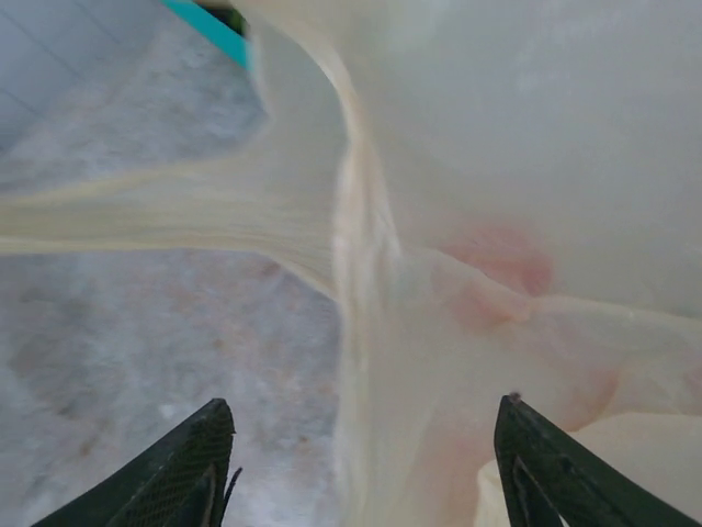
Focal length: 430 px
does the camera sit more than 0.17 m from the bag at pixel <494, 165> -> Yes.
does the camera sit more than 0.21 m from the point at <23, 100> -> Yes.
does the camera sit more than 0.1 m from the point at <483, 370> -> Yes.
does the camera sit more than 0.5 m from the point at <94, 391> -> No.
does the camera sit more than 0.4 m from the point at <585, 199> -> No.
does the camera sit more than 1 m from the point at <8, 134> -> No.
